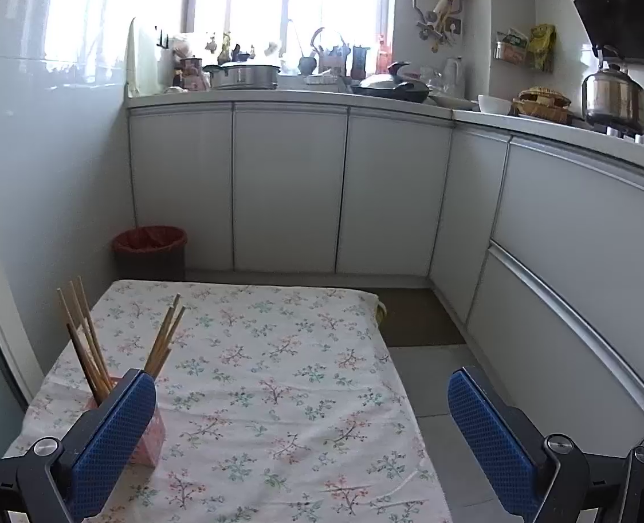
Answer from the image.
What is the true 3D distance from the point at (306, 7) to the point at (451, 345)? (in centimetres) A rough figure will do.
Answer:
About 171 centimetres
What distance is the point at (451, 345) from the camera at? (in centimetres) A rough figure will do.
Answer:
About 116 centimetres
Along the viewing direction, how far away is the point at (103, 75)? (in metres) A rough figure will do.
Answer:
About 0.84 metres
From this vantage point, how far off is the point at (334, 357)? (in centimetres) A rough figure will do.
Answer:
About 61 centimetres
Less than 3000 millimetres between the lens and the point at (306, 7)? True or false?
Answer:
True
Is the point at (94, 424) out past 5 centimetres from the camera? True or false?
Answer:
True
